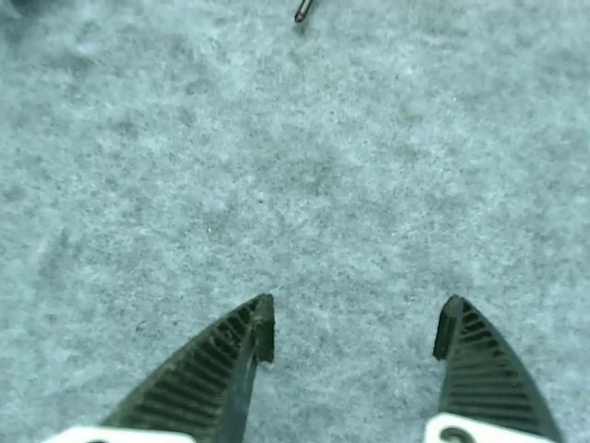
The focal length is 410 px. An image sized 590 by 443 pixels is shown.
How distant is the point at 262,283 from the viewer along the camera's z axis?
5.28 inches

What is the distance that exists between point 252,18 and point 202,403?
0.125 meters

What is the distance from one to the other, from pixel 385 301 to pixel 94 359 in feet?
0.307

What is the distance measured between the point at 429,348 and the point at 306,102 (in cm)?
9.0

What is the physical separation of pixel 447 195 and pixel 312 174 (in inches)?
1.79

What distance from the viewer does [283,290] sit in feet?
0.440

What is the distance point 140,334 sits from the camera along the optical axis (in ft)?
0.432

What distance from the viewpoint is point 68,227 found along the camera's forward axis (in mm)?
136

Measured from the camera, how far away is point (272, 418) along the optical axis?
129mm

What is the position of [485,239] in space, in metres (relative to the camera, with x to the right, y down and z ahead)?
(0.059, 0.006, 0.137)

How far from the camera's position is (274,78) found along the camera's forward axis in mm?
143

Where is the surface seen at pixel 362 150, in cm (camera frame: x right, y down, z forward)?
(1.9, -2.4, 14.0)

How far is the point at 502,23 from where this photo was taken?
5.79 inches

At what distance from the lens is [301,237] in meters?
0.136

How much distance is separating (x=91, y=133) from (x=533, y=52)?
15.4cm

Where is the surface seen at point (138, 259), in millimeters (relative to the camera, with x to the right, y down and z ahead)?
(-54, 12, 135)

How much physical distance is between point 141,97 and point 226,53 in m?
0.032

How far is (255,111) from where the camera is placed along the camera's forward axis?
5.57 inches
